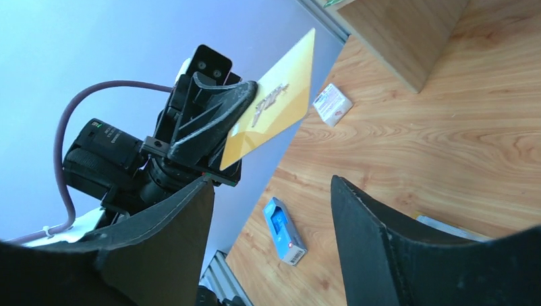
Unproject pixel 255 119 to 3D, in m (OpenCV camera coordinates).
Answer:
(-0.009, -0.019, 0.163)

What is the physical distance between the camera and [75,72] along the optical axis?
623 millimetres

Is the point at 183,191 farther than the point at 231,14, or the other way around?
the point at 231,14

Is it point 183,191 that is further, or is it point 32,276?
point 183,191

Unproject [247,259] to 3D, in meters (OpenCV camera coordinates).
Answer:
(-0.051, 0.235, 0.637)

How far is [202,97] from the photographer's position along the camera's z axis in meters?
0.238

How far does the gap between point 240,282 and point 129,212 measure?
0.393m

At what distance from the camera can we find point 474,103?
1.245ft

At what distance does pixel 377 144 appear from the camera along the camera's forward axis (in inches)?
19.45

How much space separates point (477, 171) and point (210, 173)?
305 mm

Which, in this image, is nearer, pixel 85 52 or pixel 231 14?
pixel 85 52

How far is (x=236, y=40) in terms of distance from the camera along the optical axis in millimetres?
752

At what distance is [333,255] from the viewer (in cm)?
44.4

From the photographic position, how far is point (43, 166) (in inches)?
24.25

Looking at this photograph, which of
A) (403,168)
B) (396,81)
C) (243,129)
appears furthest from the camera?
(396,81)

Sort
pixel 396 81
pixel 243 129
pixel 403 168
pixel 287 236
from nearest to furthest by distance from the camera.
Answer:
pixel 243 129 < pixel 403 168 < pixel 287 236 < pixel 396 81

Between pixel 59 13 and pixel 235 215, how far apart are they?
0.610m

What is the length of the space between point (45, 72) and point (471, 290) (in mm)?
776

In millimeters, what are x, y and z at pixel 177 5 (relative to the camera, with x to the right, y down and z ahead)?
(-223, -357, 690)

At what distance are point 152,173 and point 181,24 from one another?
0.545 metres

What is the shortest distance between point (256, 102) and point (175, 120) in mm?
119

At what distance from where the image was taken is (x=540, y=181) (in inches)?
10.89

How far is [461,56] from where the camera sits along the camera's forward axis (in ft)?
1.449
